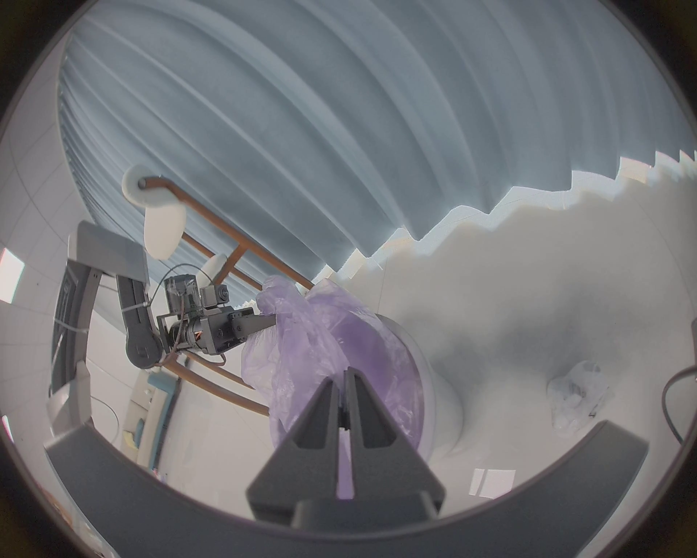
Q: Give the depth of the spot at <481, 157> relative to the camera. (in mm)
A: It's about 330 mm away.
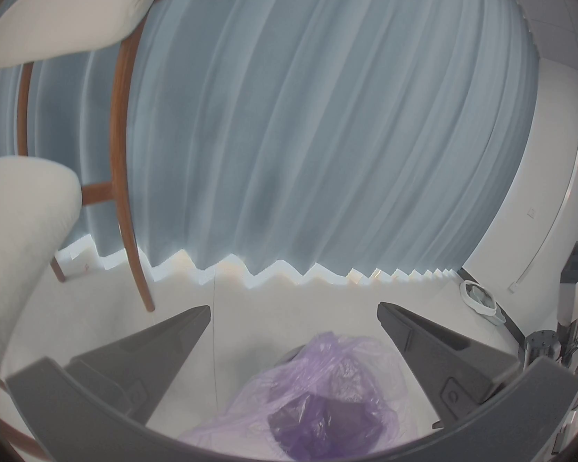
Q: Give the depth of the spot at <248, 338> relative to the camera. (in mm)
A: It's about 504 mm away.
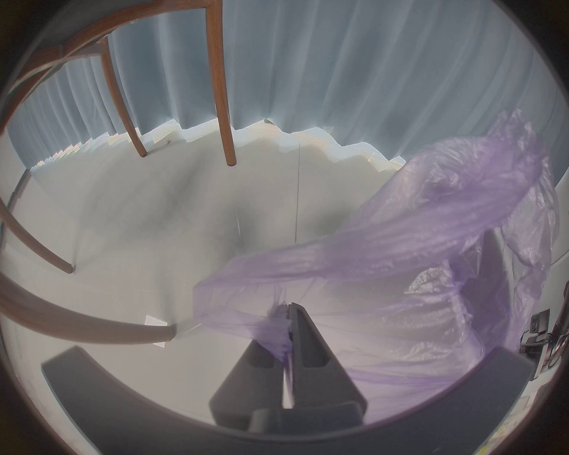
Q: Give the depth of the spot at <145, 202> relative to the camera. (in mm)
A: It's about 305 mm away.
